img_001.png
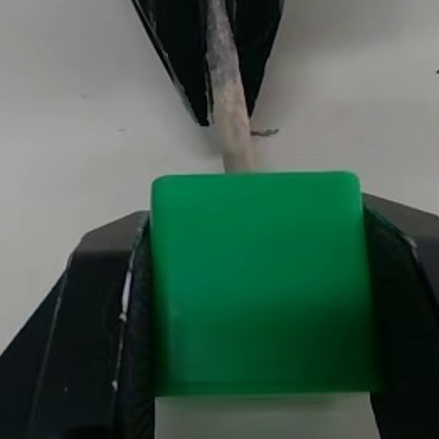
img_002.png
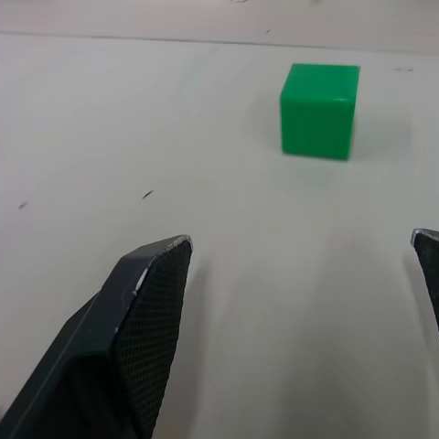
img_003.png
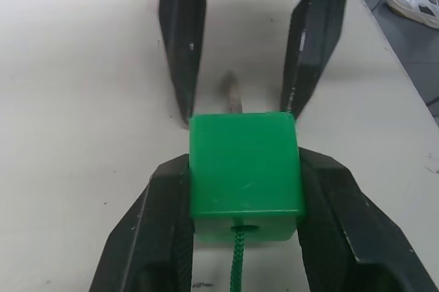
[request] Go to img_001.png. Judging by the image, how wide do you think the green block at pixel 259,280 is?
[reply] Approx. 2.6 cm.
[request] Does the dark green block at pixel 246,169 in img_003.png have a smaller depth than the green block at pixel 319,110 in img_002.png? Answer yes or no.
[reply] Yes.
